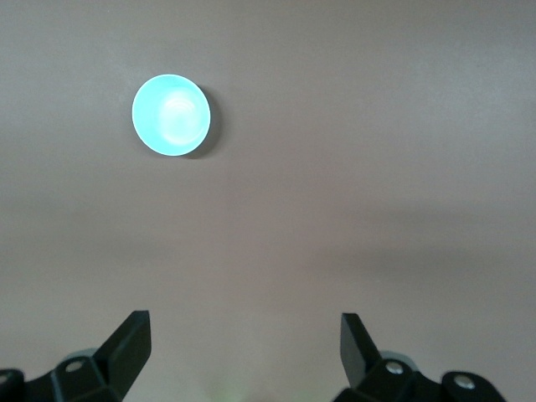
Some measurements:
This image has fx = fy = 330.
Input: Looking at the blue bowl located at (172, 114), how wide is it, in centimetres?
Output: Maybe 11.8 cm.
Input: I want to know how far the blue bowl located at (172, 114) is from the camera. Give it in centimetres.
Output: Somewhere near 51.9 cm.
